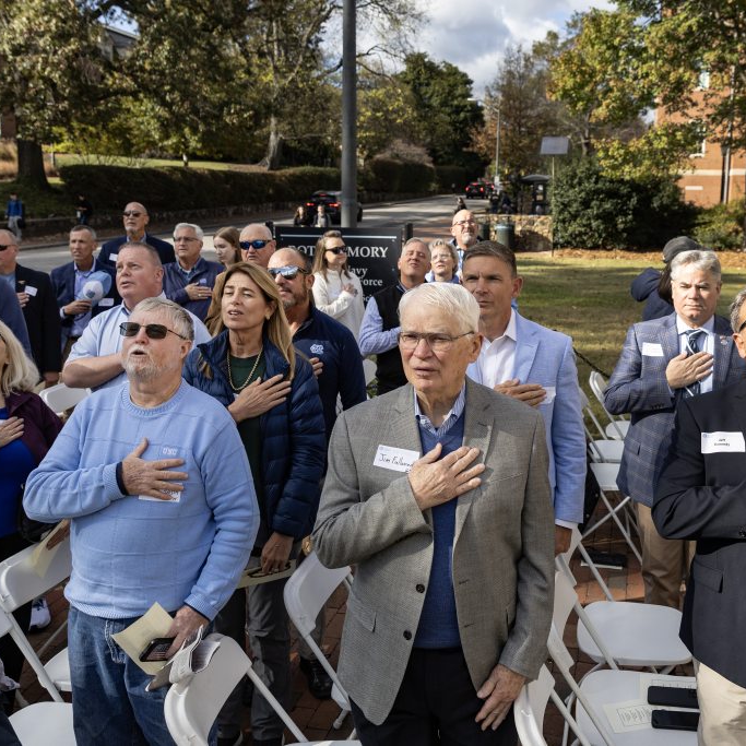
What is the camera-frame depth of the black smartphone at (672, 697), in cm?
313.1
